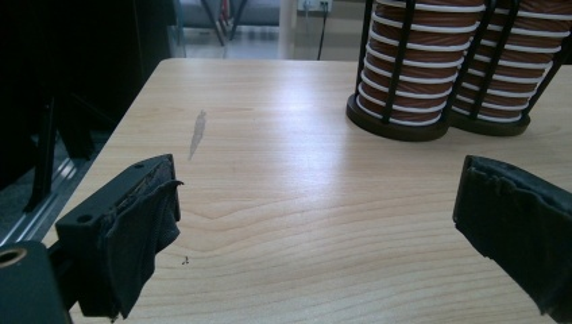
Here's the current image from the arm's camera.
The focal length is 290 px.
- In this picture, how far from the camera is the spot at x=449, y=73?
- Around 25.6 centimeters.
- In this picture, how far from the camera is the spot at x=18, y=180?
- Around 109.1 centimeters.
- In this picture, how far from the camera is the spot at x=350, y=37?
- Around 159.1 centimeters.
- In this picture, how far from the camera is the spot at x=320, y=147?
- Around 26.2 centimeters.
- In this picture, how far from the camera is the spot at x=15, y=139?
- Around 103.5 centimeters.
